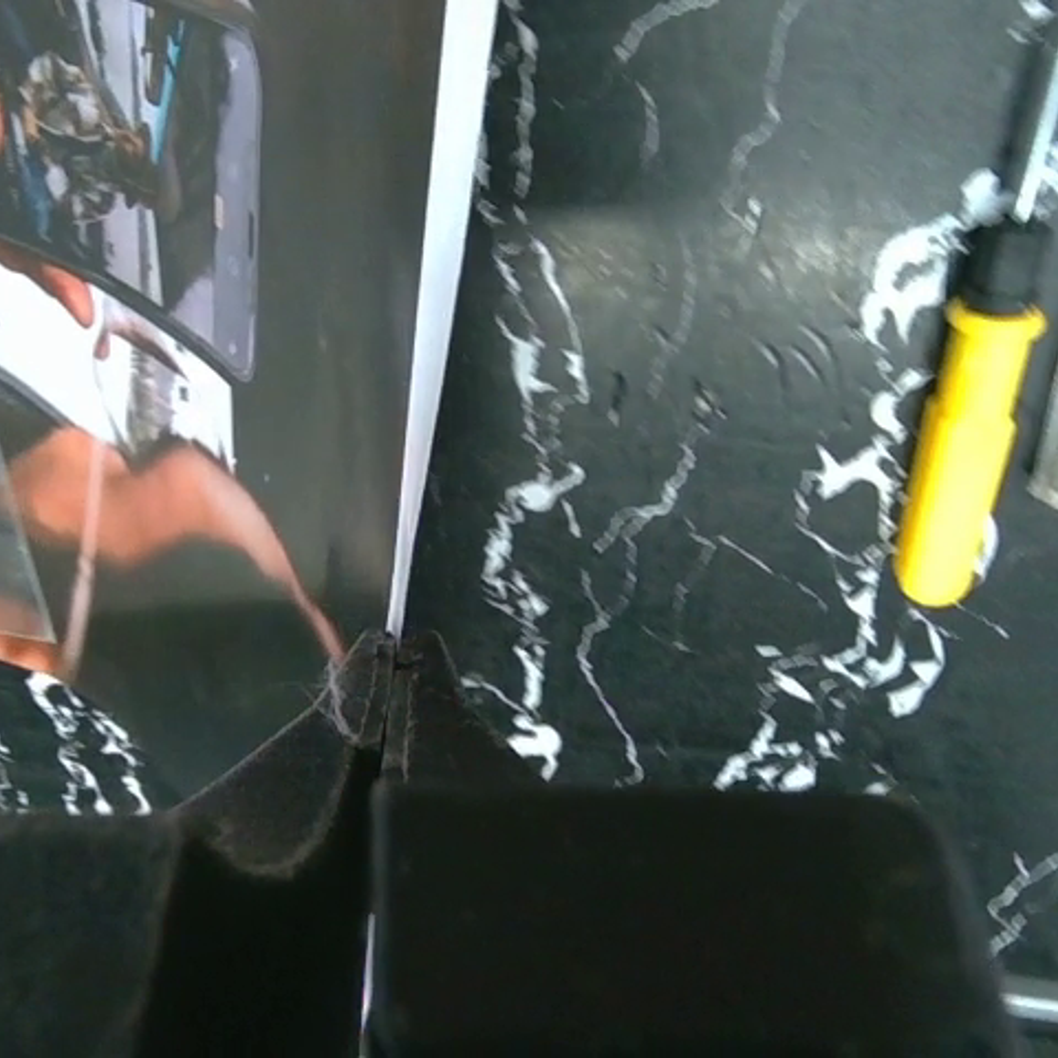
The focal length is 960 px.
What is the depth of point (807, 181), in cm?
21.2
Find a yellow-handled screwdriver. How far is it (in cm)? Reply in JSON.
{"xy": [968, 424], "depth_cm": 22.1}
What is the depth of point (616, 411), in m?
0.252
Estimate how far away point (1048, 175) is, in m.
0.203
